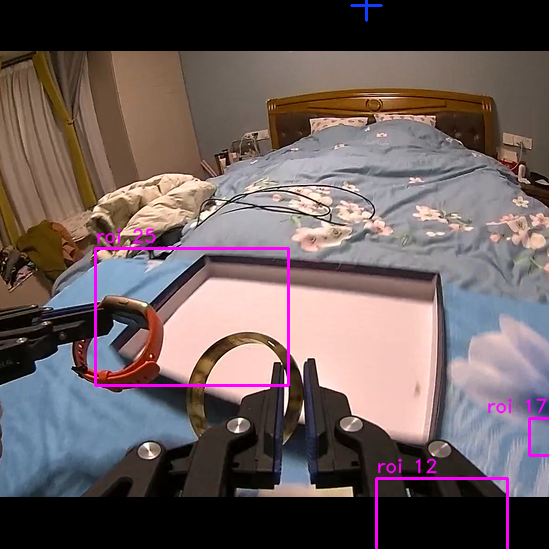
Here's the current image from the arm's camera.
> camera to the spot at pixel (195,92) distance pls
The distance from the camera to the spot at pixel (195,92) is 250.1 cm.
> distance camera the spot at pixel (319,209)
As far as I can tell, the spot at pixel (319,209) is 77.1 cm from the camera.
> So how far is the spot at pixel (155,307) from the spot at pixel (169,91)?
The Euclidean distance from the spot at pixel (155,307) to the spot at pixel (169,91) measures 293.5 cm.
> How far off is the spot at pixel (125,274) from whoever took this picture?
Measured from the camera, the spot at pixel (125,274) is 47.0 cm away.
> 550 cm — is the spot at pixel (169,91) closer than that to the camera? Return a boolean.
True
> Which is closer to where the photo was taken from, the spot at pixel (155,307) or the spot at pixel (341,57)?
Weighing the spot at pixel (155,307) against the spot at pixel (341,57) for camera distance, the nearer is the spot at pixel (155,307).
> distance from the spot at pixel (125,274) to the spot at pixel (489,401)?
Between the spot at pixel (125,274) and the spot at pixel (489,401), the distance is 54.4 cm.
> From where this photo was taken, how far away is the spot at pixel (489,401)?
The spot at pixel (489,401) lies at roughly 16.0 cm from the camera.
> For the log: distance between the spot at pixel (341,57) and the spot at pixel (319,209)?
Measured in 3D, the distance from the spot at pixel (341,57) to the spot at pixel (319,209) is 188.1 cm.
